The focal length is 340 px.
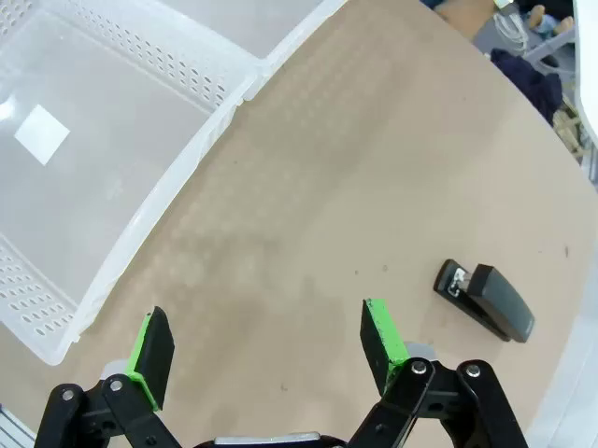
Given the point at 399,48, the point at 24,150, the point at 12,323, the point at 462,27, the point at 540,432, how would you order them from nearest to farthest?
the point at 12,323 → the point at 24,150 → the point at 399,48 → the point at 462,27 → the point at 540,432

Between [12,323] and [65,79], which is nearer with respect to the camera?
[12,323]

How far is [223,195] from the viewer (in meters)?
0.249

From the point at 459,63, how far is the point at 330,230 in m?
0.251

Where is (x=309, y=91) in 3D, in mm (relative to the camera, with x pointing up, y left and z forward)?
(120, -9, 275)

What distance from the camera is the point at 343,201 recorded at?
27.0cm

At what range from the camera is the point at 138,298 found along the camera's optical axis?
0.743ft

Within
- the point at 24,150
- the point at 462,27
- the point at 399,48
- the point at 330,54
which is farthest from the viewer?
the point at 462,27

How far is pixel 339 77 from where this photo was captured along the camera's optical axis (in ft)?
0.929

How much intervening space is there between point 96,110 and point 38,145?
0.059 metres

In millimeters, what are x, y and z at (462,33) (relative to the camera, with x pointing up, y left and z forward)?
(255, -211, 351)

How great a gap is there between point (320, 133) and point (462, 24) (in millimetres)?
274

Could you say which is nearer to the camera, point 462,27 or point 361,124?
point 361,124

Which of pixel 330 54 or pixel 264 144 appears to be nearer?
pixel 264 144

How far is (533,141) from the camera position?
34.1cm

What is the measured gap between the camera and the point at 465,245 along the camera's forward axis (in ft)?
0.969

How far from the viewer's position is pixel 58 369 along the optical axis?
0.203m

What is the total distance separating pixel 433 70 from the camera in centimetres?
31.1

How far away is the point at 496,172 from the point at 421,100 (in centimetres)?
11.2

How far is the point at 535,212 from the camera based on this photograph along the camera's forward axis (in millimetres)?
328

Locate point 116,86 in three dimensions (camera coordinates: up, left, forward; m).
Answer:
(0.119, 0.151, 0.234)

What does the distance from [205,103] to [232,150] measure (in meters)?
0.044

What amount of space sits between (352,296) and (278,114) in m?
0.158
